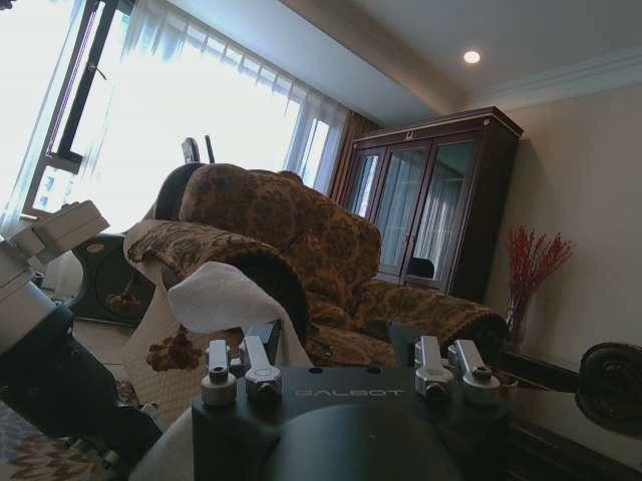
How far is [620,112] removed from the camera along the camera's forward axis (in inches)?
91.88

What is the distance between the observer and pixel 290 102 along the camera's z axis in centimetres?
343.9

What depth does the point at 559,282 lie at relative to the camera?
2.352 meters

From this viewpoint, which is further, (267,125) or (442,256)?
(267,125)

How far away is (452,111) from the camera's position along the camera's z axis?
3.364 m

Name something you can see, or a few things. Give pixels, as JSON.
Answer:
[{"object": "glass-fronted cabinet", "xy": [431, 210]}]

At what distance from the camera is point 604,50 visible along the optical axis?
7.867 feet

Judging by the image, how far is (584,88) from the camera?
2541 millimetres

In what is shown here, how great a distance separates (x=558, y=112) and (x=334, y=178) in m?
1.888

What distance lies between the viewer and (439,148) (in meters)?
2.909

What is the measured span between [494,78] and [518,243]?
4.591ft

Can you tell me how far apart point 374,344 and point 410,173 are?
2.210 m

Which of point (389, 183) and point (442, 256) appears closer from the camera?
point (442, 256)

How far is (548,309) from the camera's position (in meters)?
2.357

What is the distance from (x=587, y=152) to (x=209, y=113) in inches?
104.22

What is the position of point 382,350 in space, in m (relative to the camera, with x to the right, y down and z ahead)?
(0.189, 0.305, 1.117)

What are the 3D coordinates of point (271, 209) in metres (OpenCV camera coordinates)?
(-0.169, -0.125, 1.474)

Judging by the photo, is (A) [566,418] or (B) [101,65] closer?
(A) [566,418]
